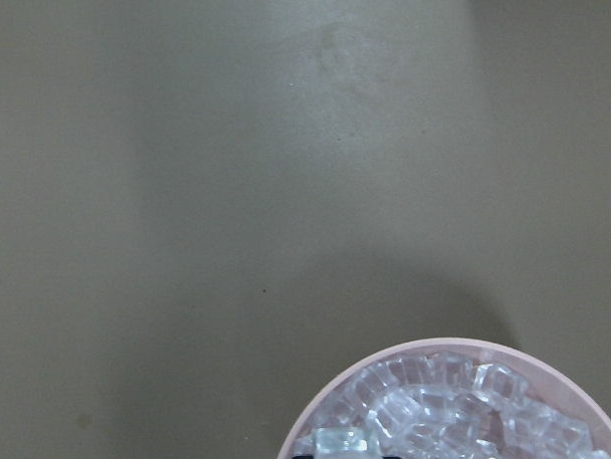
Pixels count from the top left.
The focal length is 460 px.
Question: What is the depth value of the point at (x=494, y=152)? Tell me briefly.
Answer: Depth: 35.5 cm.

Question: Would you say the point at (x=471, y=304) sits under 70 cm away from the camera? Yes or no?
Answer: yes

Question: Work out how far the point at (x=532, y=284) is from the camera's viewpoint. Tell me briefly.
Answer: It's roughly 34.2 cm from the lens.

